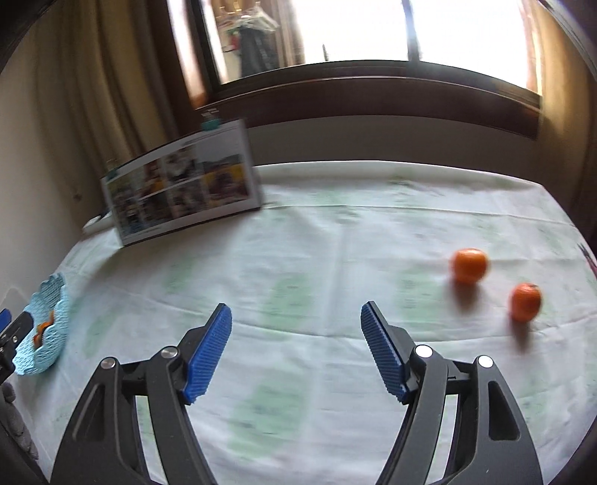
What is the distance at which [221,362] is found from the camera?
17.2 centimetres

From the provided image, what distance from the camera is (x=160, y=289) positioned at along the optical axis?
25.1 cm

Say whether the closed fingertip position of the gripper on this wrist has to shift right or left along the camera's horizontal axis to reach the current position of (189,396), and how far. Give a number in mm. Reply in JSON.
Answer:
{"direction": "left", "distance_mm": 36}

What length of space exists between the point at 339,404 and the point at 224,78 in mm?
987

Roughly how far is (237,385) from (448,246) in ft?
0.83

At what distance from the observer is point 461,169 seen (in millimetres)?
310

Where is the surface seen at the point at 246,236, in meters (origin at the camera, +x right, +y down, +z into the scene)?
(-0.066, -0.012, 0.297)

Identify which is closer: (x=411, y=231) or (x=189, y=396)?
(x=189, y=396)

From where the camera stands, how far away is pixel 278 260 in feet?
0.83

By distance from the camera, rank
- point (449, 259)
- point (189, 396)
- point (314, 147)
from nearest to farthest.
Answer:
point (189, 396), point (449, 259), point (314, 147)

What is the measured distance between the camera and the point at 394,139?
551mm

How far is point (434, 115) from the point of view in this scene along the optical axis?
478 mm

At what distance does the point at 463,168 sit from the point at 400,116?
24.8 centimetres

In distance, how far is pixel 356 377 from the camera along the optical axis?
146 millimetres

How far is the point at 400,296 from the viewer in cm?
18.9

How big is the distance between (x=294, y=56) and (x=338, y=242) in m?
2.01

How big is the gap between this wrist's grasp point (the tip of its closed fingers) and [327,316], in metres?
0.07

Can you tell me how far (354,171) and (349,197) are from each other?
2.68 inches

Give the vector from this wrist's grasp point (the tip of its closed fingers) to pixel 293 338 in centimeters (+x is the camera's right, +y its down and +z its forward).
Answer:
(-0.4, 4.1, 5.2)

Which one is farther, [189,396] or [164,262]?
[164,262]

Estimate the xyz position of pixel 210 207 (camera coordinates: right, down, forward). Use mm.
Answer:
(-134, -61, 339)

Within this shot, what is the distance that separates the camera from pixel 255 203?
0.34 metres

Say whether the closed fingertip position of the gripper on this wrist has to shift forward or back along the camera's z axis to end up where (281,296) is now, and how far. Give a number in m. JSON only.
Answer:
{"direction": "forward", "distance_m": 0.088}

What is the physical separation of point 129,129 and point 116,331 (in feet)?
2.42

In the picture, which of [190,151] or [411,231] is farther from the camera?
[190,151]

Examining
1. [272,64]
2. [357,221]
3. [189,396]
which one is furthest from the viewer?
[272,64]

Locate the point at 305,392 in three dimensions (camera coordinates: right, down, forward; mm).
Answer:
(6, 108, 144)
